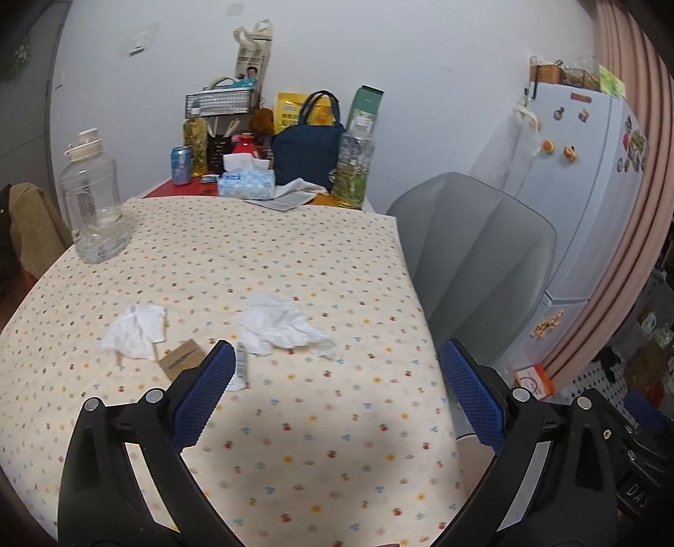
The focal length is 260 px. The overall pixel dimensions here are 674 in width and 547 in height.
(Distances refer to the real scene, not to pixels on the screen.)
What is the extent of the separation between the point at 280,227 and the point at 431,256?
40.6 centimetres

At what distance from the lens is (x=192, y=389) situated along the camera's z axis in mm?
69

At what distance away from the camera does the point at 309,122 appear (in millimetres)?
716

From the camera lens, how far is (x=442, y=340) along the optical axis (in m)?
0.633

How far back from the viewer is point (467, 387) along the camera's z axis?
0.264 ft

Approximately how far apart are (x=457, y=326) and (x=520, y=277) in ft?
0.700

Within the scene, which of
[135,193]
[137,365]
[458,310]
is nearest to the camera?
[137,365]

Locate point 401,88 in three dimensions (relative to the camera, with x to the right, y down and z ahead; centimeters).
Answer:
(25.3, -71.0, 81.2)

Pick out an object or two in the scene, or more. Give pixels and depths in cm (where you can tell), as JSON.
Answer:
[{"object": "white paper strip", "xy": [241, 370]}, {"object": "tissue box", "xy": [247, 181], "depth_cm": 56.4}, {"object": "clear water jug", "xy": [93, 202]}, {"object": "navy bag", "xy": [308, 152], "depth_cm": 64.2}]

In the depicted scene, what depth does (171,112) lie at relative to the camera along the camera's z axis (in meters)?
0.775

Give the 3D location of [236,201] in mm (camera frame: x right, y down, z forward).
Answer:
(-232, -157, 555)

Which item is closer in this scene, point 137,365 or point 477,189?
point 137,365

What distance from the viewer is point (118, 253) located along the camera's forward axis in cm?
34.1

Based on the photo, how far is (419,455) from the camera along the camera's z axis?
18.6 centimetres

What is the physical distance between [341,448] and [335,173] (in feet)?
1.961

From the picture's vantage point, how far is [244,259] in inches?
15.52

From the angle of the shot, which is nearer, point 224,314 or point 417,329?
point 224,314

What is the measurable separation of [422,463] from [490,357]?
36.3cm
